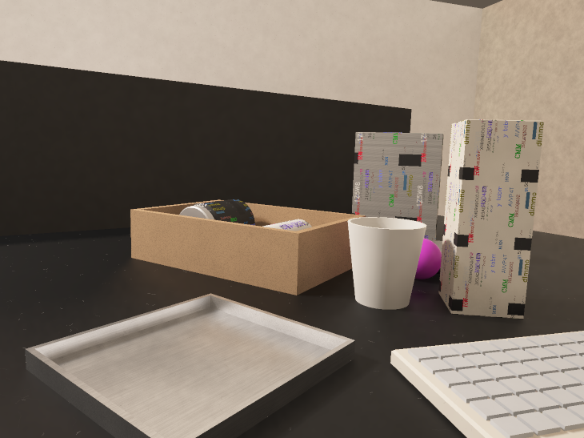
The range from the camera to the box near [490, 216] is forty-six centimetres.
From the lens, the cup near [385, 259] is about forty-seven centimetres away.
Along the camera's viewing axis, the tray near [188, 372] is thirty-three centimetres out.
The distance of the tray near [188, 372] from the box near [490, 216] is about thirty-three centimetres.
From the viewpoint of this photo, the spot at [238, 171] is one hundred seven centimetres away.
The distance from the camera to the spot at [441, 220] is one hundred nineteen centimetres.
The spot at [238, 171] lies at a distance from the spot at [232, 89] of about nineteen centimetres.
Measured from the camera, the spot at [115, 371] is thirty-three centimetres away.
